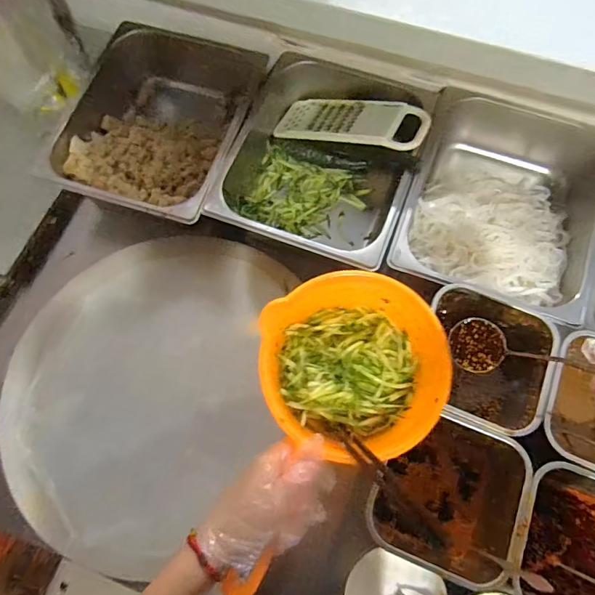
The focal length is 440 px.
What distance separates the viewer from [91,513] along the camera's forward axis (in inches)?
22.84

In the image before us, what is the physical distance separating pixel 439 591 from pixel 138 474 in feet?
1.324

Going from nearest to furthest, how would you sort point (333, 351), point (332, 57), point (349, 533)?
point (333, 351) < point (349, 533) < point (332, 57)

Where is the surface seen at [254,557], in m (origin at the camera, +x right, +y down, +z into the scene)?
(-0.032, 0.201, 0.338)

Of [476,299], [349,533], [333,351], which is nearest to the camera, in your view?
[333,351]

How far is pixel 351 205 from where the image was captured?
0.715m

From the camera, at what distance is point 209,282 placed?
66.2 cm

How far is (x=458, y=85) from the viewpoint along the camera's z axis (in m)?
0.674

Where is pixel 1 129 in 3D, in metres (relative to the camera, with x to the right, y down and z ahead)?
(-0.490, -0.279, 0.765)

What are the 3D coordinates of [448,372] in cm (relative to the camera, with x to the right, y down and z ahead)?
(14.9, 7.3, 41.8)

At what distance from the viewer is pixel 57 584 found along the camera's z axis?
49.48 inches

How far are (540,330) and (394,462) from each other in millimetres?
250

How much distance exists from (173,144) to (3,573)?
4.340 feet

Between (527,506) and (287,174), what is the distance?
1.906ft

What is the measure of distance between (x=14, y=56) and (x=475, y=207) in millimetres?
717

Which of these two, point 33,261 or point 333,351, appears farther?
point 33,261

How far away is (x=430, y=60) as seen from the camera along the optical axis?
0.668 metres

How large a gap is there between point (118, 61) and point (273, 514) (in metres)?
0.730

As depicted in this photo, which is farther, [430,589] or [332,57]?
[332,57]

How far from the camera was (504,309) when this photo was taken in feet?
1.801

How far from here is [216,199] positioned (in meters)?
0.634

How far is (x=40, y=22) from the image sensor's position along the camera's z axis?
68.5cm

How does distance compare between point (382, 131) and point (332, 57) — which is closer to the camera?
point (382, 131)
